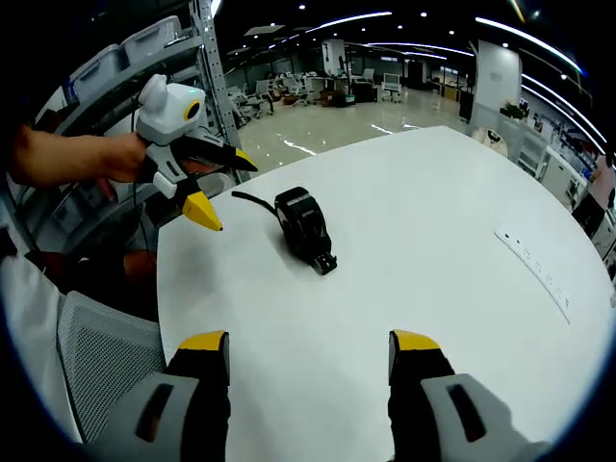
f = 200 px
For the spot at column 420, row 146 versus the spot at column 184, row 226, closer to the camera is the spot at column 184, row 226.
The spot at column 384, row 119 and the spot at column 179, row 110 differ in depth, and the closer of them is the spot at column 179, row 110.
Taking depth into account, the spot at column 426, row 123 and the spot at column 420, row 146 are 360.2 cm apart.
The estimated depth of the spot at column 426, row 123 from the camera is 298.4 cm.
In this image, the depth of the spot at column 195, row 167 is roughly 24.3 cm.
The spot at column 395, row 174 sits 41.9 cm from the camera.
